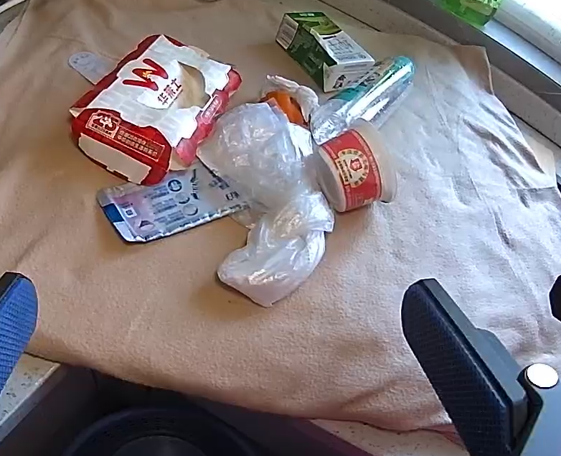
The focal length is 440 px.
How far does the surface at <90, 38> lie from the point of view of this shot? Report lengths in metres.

0.411

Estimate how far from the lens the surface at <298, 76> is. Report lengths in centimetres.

48.0

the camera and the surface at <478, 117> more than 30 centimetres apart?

Yes.

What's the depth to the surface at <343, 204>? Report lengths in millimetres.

337

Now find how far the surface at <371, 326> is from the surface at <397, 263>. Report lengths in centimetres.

6.5

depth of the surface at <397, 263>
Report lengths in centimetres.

34.8

